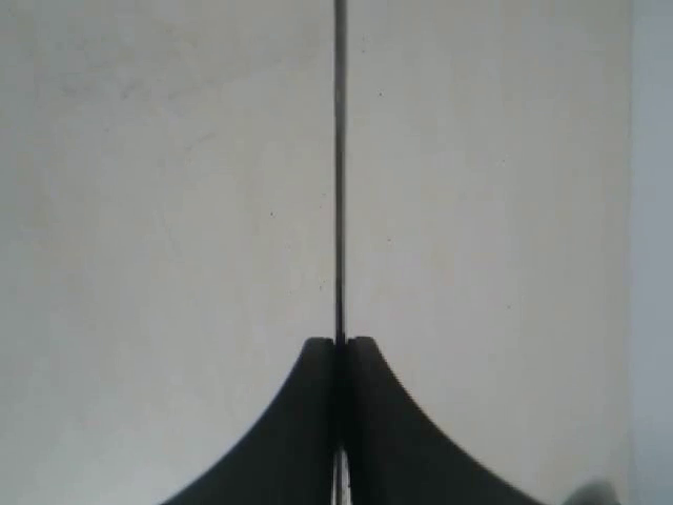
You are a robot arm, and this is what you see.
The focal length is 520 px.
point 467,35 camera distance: 295 mm.
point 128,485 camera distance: 222 mm.
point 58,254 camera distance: 189 mm.
